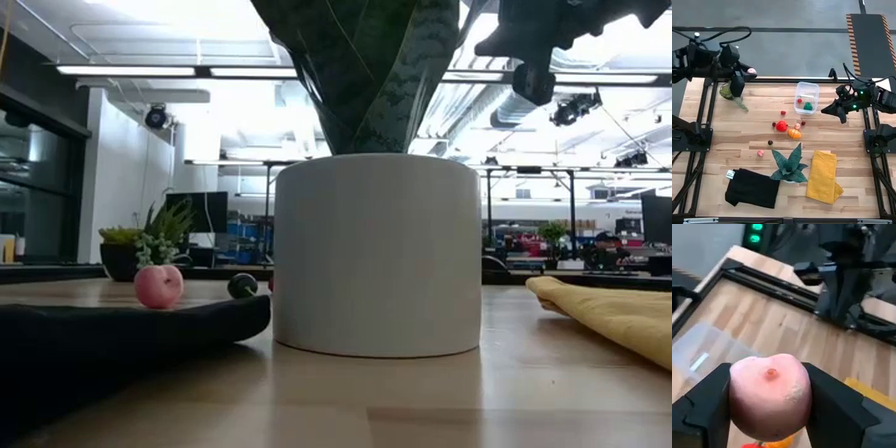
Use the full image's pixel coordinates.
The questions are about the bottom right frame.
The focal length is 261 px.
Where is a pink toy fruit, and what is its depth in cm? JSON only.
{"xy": [771, 395], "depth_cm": 8.5}
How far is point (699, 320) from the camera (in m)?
0.694
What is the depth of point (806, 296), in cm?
80.2
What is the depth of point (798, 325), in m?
0.739
